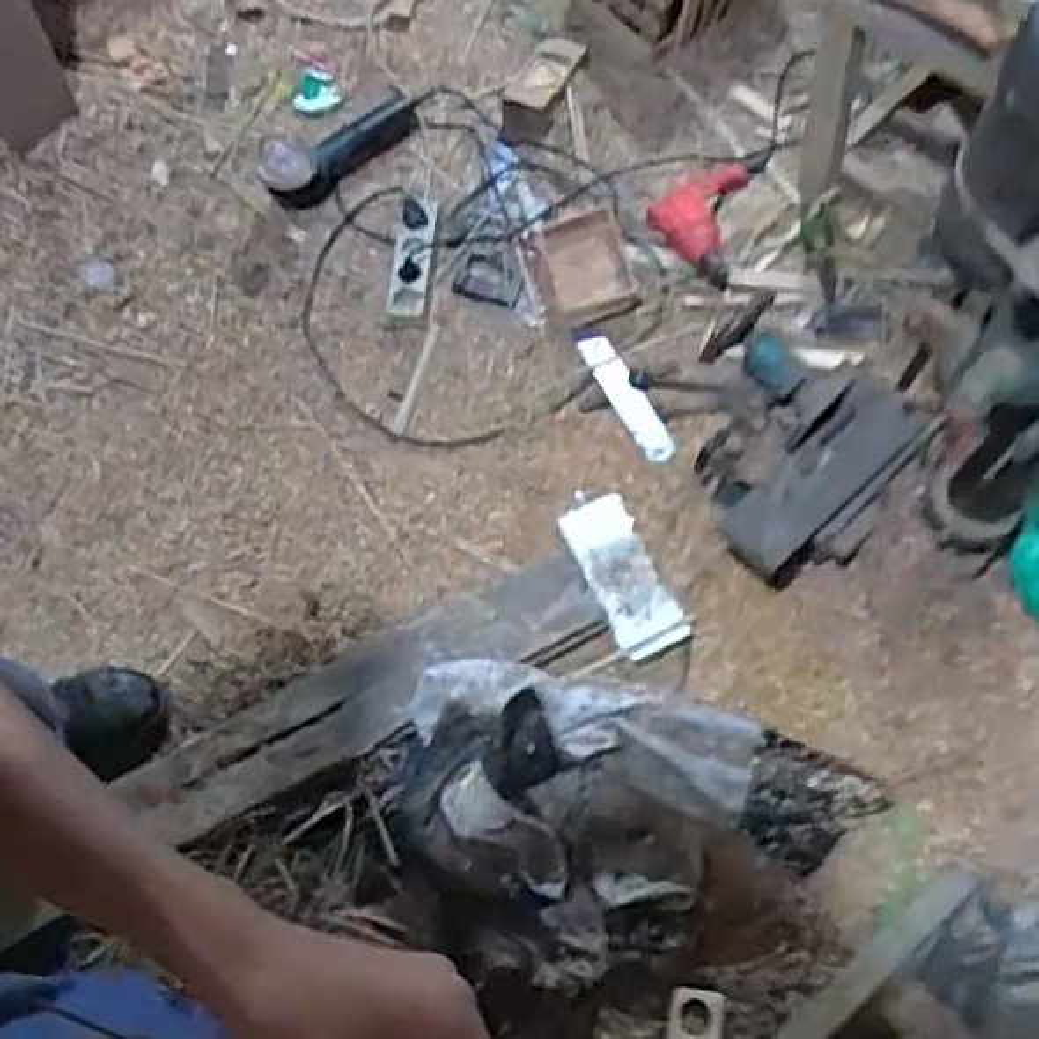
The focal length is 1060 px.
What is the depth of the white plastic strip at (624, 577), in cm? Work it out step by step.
Edges: (581, 498), (660, 652)
Real size ≈ 21.5 cm
Apparent size = √((660 - 581)² + (652 - 498)²) = 173 px
Distance from the camera = focal length · real size / apparent size = 1060 · 21.5 / 173 = 131.7 cm
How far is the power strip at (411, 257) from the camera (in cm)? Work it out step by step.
Edges: (422, 197), (404, 319)
Real size ≈ 18.1 cm
Apparent size = √((422 - 404)² + (319 - 197)²) = 123 px
Distance from the camera = focal length · real size / apparent size = 1060 · 18.1 / 123 = 156.0 cm
